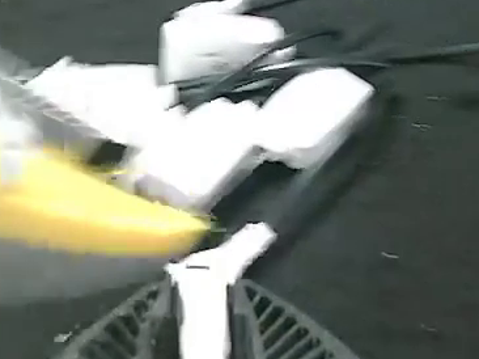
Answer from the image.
Question: Do you know how wide the white plug seen at (312, 112) is? (in millimeters) Digits only.
Answer: 35

Question: The white plug seen at (312, 112) — depth? (in millimeters) Digits only.
Answer: 246

